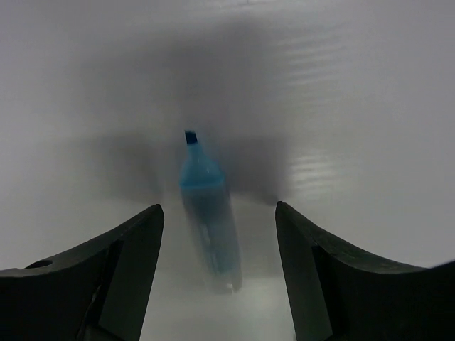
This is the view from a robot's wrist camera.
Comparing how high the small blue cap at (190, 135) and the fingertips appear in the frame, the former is higher.
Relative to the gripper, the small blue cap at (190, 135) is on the left.
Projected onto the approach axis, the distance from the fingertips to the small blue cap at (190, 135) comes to 1 inch.
